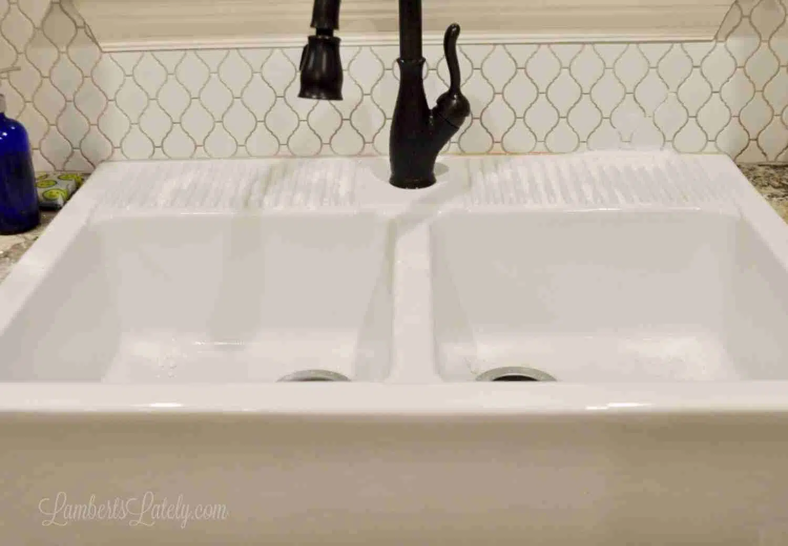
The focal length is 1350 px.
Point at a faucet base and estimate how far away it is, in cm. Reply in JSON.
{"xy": [412, 182], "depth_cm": 177.3}
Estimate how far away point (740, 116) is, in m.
1.855
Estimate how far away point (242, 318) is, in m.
1.785
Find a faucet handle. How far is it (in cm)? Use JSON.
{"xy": [453, 95], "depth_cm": 171.1}
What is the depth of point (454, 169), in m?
1.840
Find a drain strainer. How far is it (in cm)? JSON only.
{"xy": [515, 375], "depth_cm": 171.1}
